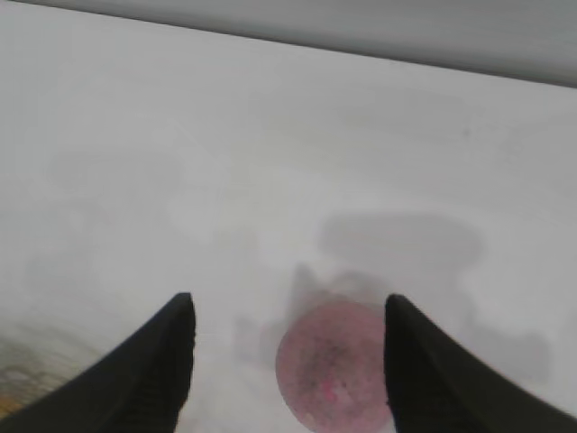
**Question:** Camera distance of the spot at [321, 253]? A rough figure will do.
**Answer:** Looks like 0.28 m.

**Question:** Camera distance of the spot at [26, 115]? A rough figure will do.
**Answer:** Looks like 0.36 m.

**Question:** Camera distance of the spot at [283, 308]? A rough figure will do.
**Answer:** Looks like 0.28 m.

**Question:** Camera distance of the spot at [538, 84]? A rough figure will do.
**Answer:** Looks like 0.27 m.

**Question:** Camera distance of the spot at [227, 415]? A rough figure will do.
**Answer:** Looks like 0.28 m.

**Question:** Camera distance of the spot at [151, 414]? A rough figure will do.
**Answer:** Looks like 0.09 m.

